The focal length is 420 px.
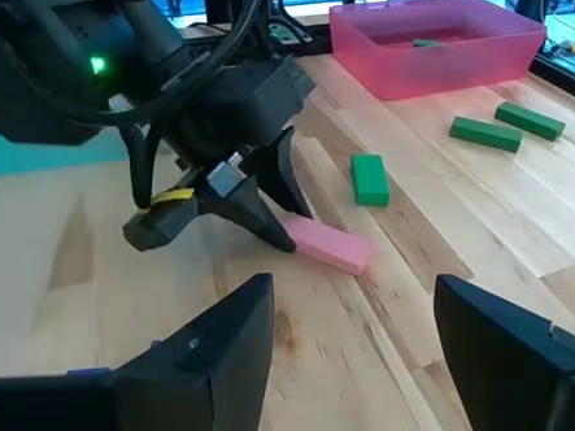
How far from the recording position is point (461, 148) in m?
0.44

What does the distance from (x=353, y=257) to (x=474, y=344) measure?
231mm

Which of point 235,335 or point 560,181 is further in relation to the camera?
point 560,181

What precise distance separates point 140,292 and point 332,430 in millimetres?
165

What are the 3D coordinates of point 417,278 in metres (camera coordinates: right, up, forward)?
(0.098, -0.047, 0.310)

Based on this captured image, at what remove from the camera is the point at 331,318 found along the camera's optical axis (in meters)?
0.29

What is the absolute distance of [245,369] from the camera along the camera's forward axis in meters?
0.08

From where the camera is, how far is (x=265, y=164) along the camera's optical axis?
0.33 m

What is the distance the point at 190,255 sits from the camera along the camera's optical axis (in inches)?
13.28

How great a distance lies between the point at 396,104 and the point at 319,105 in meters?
0.10

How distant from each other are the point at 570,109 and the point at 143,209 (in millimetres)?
517

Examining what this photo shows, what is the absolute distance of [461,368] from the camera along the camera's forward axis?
88 mm

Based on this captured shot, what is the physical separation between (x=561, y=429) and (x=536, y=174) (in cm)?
41.0

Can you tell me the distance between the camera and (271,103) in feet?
0.83

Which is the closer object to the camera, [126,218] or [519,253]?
[519,253]

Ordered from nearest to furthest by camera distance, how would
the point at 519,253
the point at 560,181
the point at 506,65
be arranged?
the point at 519,253
the point at 560,181
the point at 506,65

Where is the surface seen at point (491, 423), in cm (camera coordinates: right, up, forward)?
(3.9, -4.0, 7.7)

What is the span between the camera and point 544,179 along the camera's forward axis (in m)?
0.39

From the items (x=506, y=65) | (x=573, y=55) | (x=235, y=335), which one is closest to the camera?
(x=235, y=335)

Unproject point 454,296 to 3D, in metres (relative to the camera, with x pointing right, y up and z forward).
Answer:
(0.037, -0.018, 0.090)

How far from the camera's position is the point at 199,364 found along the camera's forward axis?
0.06 metres

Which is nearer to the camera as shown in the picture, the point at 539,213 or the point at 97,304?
the point at 97,304

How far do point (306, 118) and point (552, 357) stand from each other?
0.46 m
